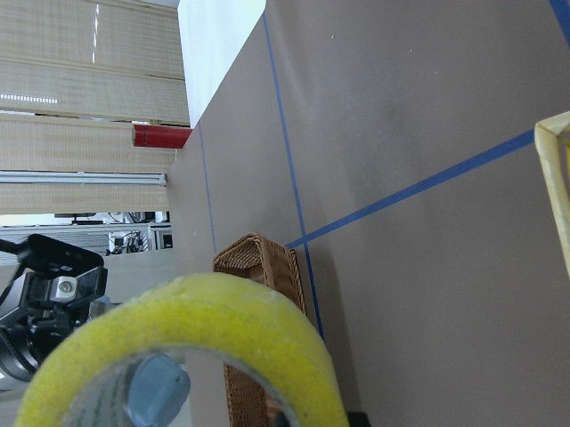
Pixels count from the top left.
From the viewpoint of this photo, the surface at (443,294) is 40.6 centimeters away.
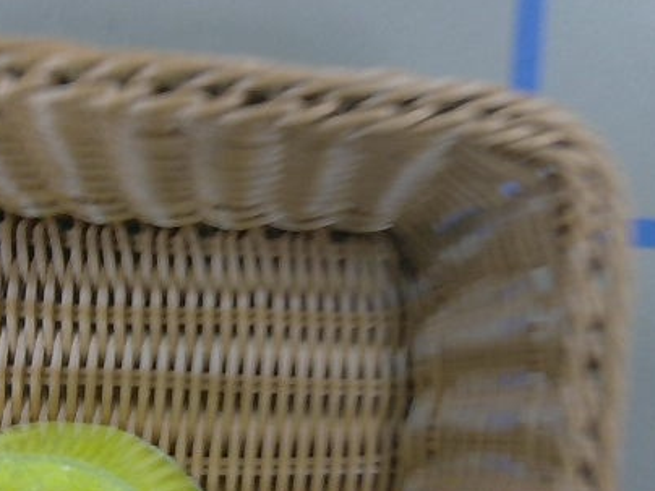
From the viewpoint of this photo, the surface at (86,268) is 23.5 centimeters away.
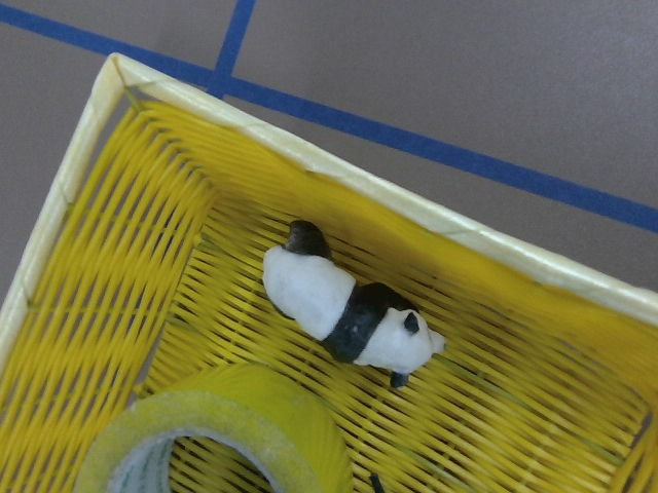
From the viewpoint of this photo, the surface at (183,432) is 19.1 centimeters away.
